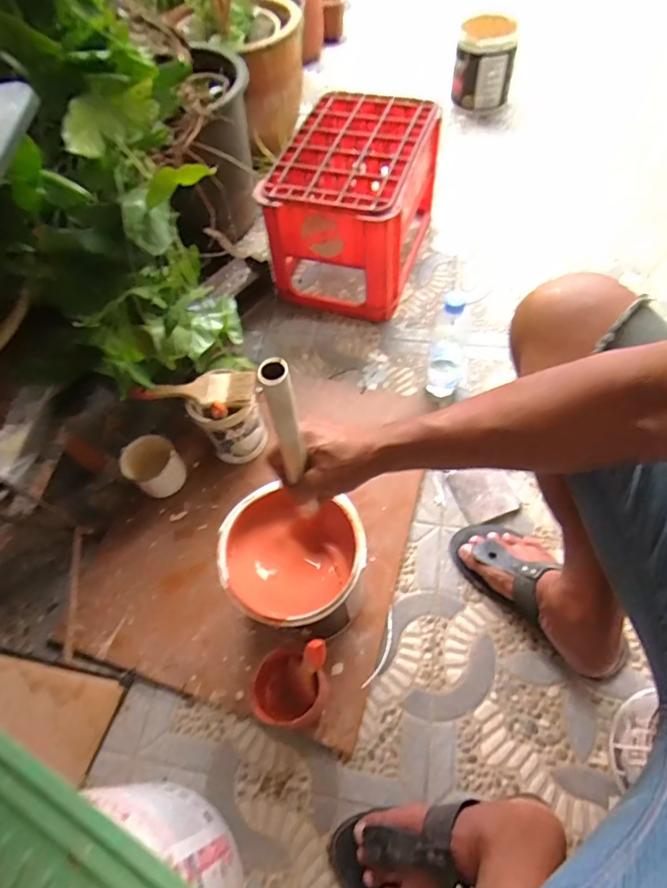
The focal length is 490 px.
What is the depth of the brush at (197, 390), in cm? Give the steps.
Opposite edges: (133, 391), (255, 391)
True span across the view ≈ 19.8 cm
Apparent span = 255 − 133 = 122 px
Distance from the camera = focal length × true span / apparent span = 490 × 19.8 / 122 = 79.5 cm
